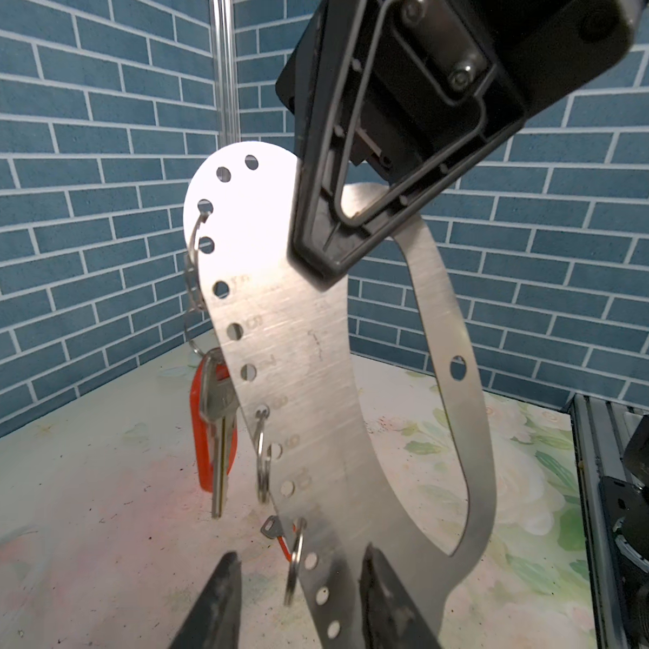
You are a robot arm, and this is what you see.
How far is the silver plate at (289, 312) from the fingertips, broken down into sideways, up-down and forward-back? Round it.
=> 0cm left, 5cm up and 4cm forward
